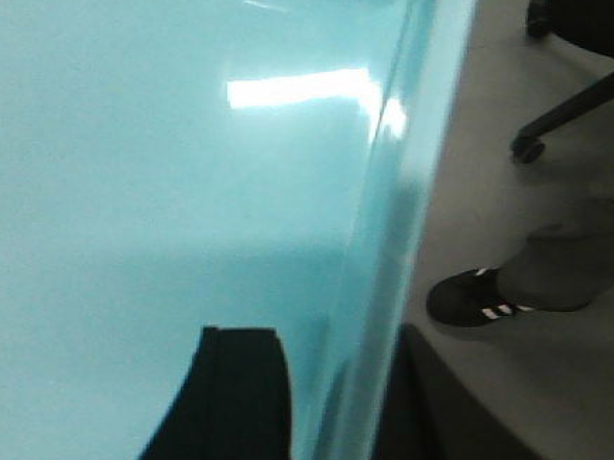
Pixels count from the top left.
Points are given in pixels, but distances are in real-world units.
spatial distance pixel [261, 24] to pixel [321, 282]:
0.075 m.
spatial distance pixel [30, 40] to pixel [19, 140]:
0.029 m.
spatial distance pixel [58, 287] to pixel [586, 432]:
1.203 m.
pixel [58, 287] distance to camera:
0.188 m.
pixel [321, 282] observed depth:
0.186 m.
